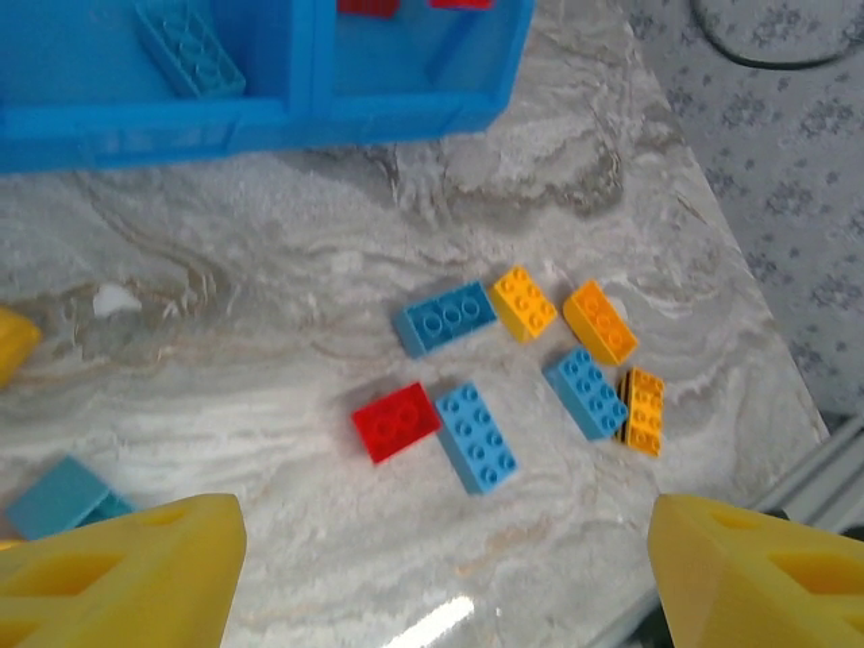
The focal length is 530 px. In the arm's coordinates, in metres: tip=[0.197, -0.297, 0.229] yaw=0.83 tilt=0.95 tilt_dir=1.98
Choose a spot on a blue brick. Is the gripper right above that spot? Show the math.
Blue brick: at (189, 47)
Where the gripper would land: (236, 533)
Offset right in the image ≈ -0.070 m
Offset up in the image ≈ 0.271 m
Image right, in the arm's axes = (cos(yaw), sin(yaw)) = (cos(0.83), sin(0.83)) = (0.675, 0.738)
Image up, in the arm's axes = (-sin(yaw), cos(yaw)) = (-0.738, 0.675)
Move = offset right × image right + offset up × image up = -0.070 × (0.675, 0.738) + 0.271 × (-0.738, 0.675) = (-0.247, 0.131) m
Goal = tip + move = (0.197, -0.297) + (-0.247, 0.131) = (-0.050, -0.166) m
Length of the move = √((-0.247)² + 0.131²) = 0.280 m
Lined up (within 0.02 m)? 0.280 ≥ 0.02, so no
